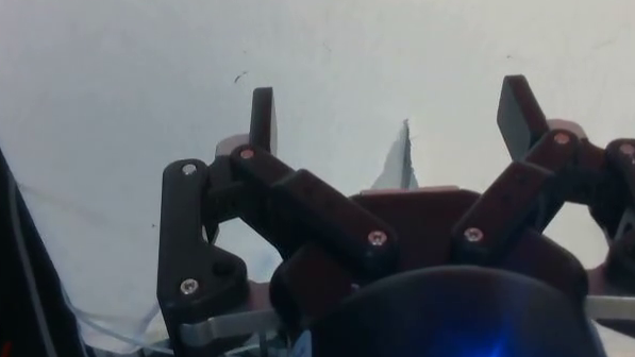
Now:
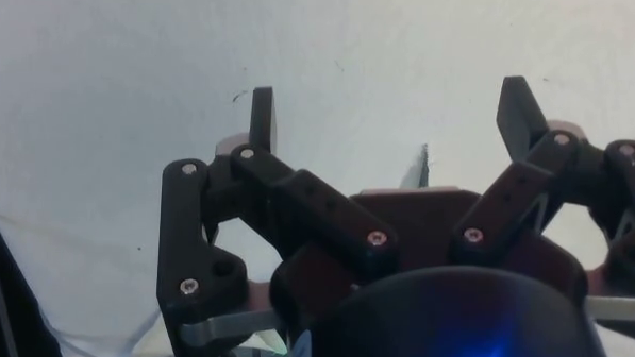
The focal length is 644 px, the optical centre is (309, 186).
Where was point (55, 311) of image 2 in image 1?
[77, 290]
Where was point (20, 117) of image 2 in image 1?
[49, 99]
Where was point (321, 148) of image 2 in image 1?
[314, 125]
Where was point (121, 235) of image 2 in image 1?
[137, 212]
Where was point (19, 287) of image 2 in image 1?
[44, 265]
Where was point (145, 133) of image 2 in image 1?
[158, 113]
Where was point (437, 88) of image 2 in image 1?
[413, 67]
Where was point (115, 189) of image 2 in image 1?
[131, 167]
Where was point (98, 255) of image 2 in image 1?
[116, 232]
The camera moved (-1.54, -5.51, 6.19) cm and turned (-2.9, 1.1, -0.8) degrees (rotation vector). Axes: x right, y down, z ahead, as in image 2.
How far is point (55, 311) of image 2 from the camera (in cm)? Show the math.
Same point in image 1: (77, 290)
Lens distortion: small
Without the rotation = (77, 290) rotated by (2.9, -1.1, 0.8) degrees = (63, 254)
Disparity in y = 254 - 311 = -57 px
Pixels from centre = 254 - 186 = 68 px
Depth = (focal length · move down - pixels from centre · move ahead) / disparity = (644 · (-5.51) - 68 · 6.19) / (-57) = (-3548.44 - 420.92) / (-57) = -3969.36 / (-57) = 69.6 cm
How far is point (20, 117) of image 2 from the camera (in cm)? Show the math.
Same point in image 1: (49, 99)
Lens distortion: small
Without the rotation = (49, 99) rotated by (2.9, -1.1, 0.8) degrees = (34, 61)
Disparity in y = 61 - 117 = -56 px
Pixels from centre = 61 - 186 = -125 px
Depth = (focal length · move down - pixels from centre · move ahead) / disparity = (644 · (-5.51) - (-125) · 6.19) / (-56) = (-3548.44 - (-773.75)) / (-56) = -2774.69 / (-56) = 49.5 cm
